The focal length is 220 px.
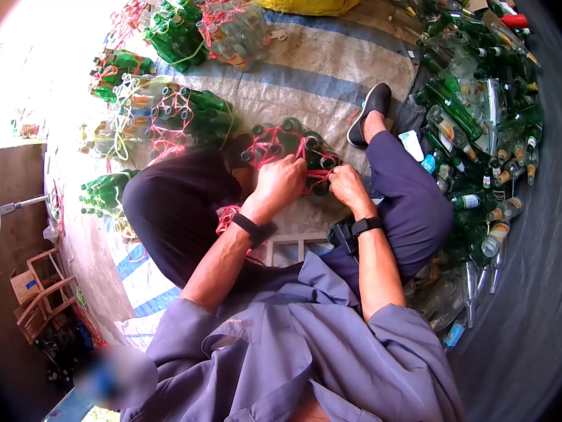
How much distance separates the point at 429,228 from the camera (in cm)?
31.9

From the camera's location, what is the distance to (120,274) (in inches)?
39.62

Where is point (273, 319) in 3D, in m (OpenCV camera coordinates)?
(-0.012, 0.172, 0.314)

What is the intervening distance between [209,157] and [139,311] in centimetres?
114.8

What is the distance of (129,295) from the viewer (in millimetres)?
1031

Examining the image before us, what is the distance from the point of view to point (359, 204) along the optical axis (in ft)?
1.270

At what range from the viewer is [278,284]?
40.8 cm

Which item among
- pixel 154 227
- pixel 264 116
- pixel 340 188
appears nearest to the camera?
pixel 154 227

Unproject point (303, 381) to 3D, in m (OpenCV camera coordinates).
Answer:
(0.023, 0.176, 0.172)

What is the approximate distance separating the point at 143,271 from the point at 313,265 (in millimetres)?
1000

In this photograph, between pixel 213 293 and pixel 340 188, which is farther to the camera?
pixel 340 188

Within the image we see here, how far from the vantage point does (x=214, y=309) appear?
34.5 centimetres

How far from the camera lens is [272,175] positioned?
41.6 cm

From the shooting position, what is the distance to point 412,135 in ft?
2.094

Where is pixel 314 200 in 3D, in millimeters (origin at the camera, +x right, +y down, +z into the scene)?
(116, -37, 740)

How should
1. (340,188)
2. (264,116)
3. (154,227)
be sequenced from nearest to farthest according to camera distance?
(154,227) → (340,188) → (264,116)

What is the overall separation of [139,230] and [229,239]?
168 mm

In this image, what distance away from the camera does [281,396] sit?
0.480 feet

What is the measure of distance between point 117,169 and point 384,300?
1183mm

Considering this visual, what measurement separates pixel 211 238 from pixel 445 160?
2.615 ft

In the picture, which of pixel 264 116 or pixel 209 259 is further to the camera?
pixel 264 116

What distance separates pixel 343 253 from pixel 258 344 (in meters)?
0.270
